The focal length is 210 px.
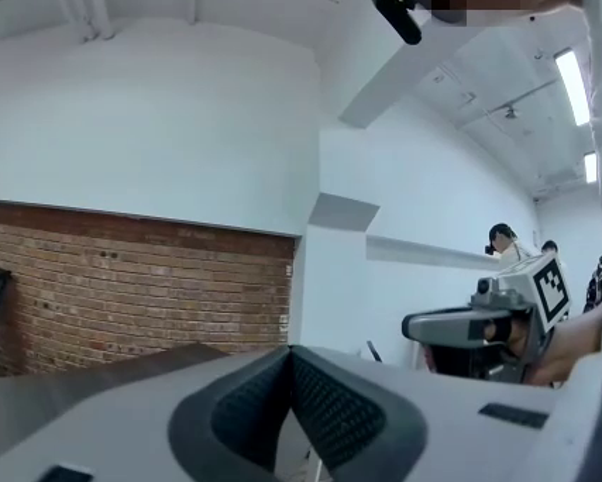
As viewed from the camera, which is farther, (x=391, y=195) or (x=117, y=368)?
(x=391, y=195)

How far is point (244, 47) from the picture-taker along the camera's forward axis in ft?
4.16

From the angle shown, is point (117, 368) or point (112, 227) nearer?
point (117, 368)

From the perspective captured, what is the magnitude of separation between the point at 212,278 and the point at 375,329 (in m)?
1.17

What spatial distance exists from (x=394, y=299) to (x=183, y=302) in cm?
145.0

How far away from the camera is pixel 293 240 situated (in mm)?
1367

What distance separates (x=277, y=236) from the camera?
1.33 meters

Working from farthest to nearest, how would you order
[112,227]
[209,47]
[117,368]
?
1. [209,47]
2. [112,227]
3. [117,368]

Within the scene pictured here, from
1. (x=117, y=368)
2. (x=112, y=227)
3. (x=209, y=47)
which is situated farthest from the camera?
(x=209, y=47)

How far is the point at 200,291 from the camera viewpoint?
1120 millimetres

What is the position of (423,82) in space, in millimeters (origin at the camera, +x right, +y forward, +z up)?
(1256, 1711, 1583)

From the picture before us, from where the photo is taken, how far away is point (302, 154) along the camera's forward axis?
1.31 meters

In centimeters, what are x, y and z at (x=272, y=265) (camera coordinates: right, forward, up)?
(-17.3, 130.0, -15.3)

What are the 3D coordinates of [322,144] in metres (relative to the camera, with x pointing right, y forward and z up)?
(0.122, 1.127, 0.536)

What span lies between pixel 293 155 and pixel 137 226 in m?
1.03

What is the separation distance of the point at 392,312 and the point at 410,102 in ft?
6.68

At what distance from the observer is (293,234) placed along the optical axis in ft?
4.02

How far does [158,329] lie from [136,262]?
39.6 centimetres

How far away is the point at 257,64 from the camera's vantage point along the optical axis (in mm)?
1284

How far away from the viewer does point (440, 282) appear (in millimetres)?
1795

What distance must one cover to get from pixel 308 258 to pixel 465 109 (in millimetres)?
2550

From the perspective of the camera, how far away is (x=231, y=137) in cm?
114.8
